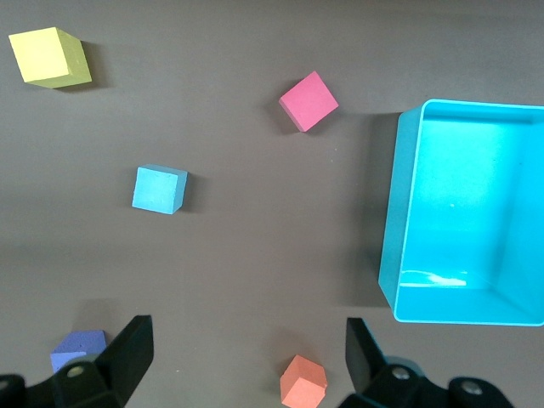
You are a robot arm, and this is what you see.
**Question:** Give me the depth of the point at x=456, y=276. Don't use digits.
**Answer:** Fifty-eight centimetres

**Question:** how far away is the point at x=258, y=291 from the camera in this shot
Don't use digits.
**Answer:** Fifty-eight centimetres

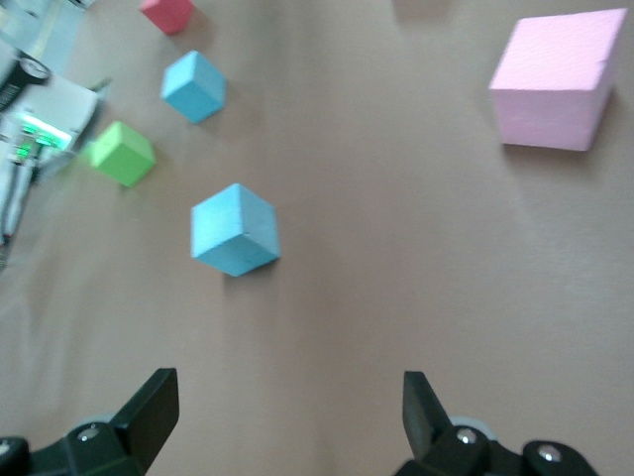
**Question:** Give me the depth of the point at x=281, y=91. Don't use digits.
**Answer:** Fifty centimetres

**Question:** how far away is the point at x=447, y=299 from the camera in this shot
Don't use digits.
**Answer:** Twenty-eight centimetres

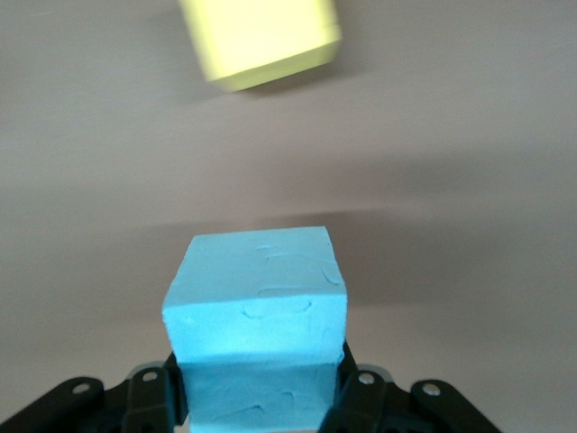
**Question:** Give me the depth of the point at x=314, y=69. Don't use digits.
**Answer:** Twenty-four centimetres

**Question:** how far away is the point at x=306, y=304 from the camera in this shot
Don't use digits.
**Answer:** Eleven centimetres

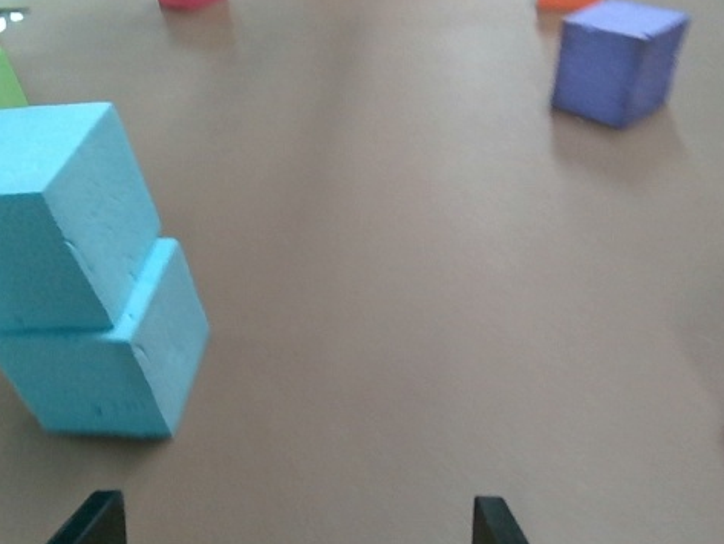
**Question:** Give me the depth of the point at x=355, y=353. Don't use digits.
**Answer:** Twenty-eight centimetres

**Question:** how far away is the point at x=236, y=523 from the camera in this shot
Don't use digits.
**Answer:** Twenty-two centimetres

